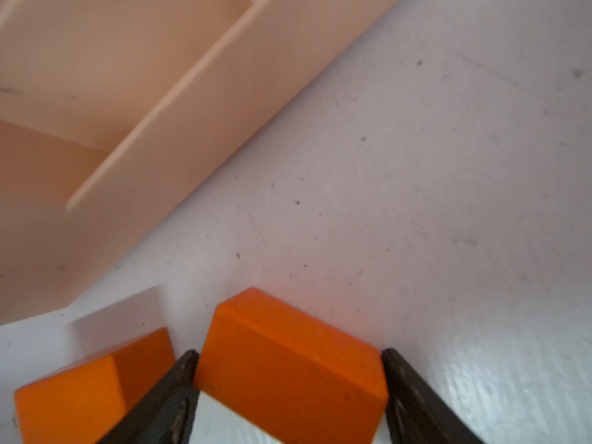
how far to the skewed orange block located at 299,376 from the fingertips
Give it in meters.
0.017 meters
